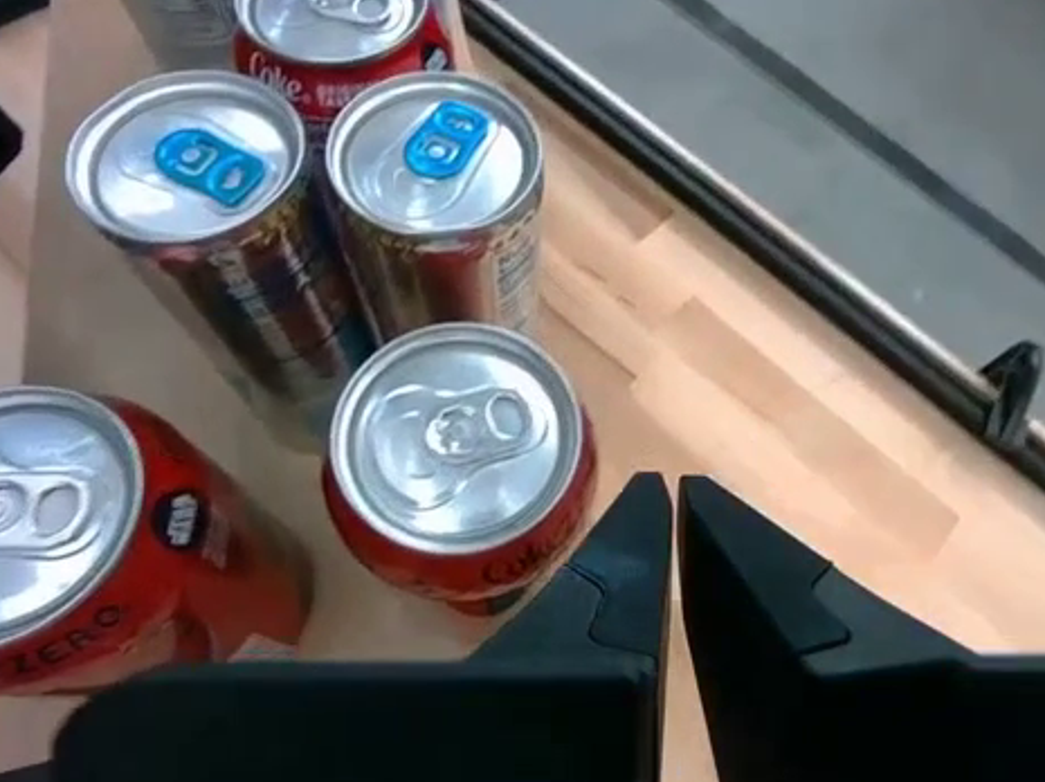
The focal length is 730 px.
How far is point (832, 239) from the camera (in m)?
1.62
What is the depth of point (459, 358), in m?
0.17
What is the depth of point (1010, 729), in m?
0.03
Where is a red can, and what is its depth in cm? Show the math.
Position in the image: (324, 41)
Opposite edges: (237, 68), (450, 68)
Apparent size = 450 − 237 = 213 px
Physical size ≈ 6.2 cm
Distance from the camera = focal length × physical size / apparent size = 730 × 6.2 / 213 = 21.2 cm
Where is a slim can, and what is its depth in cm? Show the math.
Position in the image: (434, 144)
Opposite edges: (340, 210), (540, 197)
Apparent size = √((540 − 340)² + (210 − 197)²) = 200 px
Physical size ≈ 4.7 cm
Distance from the camera = focal length × physical size / apparent size = 730 × 4.7 / 200 = 17.2 cm
